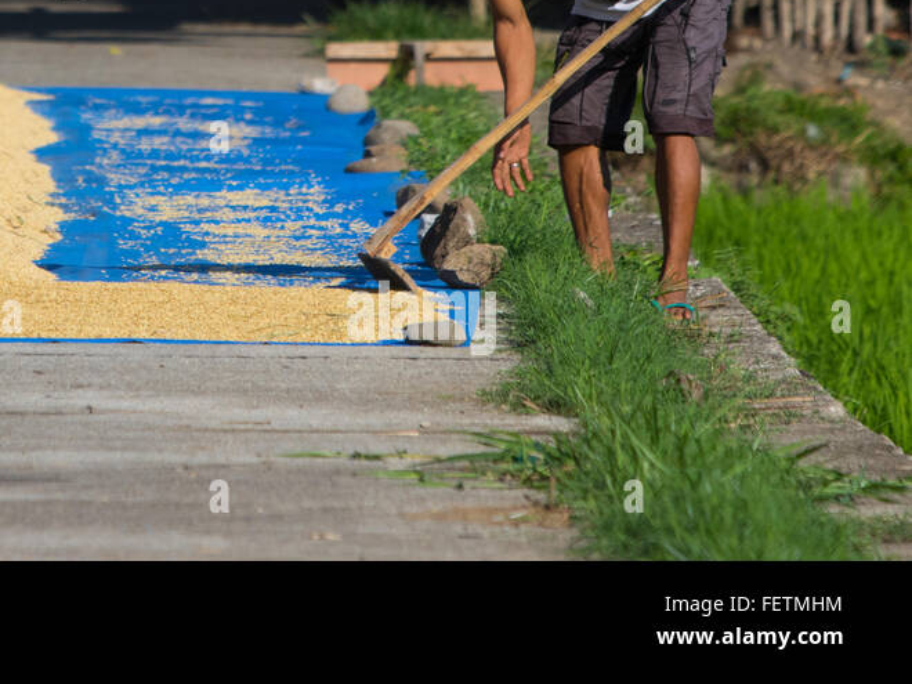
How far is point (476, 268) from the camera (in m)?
13.73
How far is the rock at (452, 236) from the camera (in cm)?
1396.9
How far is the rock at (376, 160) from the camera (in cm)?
1758.7
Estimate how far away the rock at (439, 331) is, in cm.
1253.6
